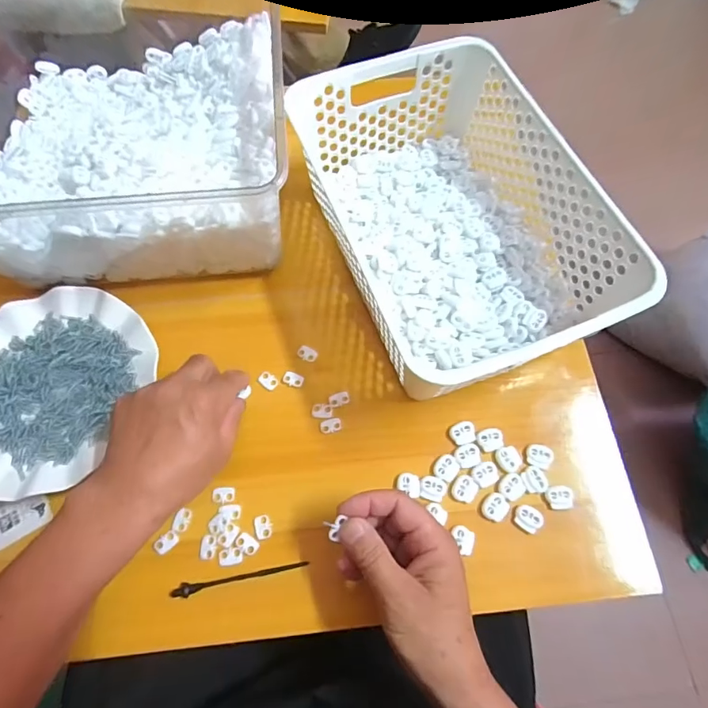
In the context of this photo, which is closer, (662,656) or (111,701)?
(111,701)

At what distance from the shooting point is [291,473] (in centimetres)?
38.6

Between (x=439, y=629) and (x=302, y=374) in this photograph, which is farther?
(x=302, y=374)

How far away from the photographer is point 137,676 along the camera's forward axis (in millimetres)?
387

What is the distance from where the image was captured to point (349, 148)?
47.8cm

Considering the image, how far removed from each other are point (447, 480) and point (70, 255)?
1.336 ft

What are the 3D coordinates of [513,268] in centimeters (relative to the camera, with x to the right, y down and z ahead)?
(15.4, -8.2, 43.2)

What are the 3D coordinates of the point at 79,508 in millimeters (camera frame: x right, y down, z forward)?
(-179, 101, 293)

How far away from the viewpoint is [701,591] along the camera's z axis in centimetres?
110.8

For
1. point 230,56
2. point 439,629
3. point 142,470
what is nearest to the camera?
point 439,629

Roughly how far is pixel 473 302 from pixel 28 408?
16.21 inches

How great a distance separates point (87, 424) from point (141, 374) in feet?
0.198

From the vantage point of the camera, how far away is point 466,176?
471 mm

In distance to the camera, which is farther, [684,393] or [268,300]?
[684,393]

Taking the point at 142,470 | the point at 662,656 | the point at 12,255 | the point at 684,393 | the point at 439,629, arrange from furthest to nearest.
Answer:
the point at 684,393 → the point at 662,656 → the point at 12,255 → the point at 142,470 → the point at 439,629

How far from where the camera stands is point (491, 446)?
1.281 feet

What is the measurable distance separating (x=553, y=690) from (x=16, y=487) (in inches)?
39.39

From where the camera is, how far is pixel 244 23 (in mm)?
465

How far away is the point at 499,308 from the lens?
1.354 feet

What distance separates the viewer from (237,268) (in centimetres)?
43.7

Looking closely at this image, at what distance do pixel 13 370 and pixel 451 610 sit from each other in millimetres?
416

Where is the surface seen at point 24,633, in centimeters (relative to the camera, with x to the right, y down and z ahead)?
(-19.1, 16.2, 26.1)

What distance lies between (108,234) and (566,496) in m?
0.433
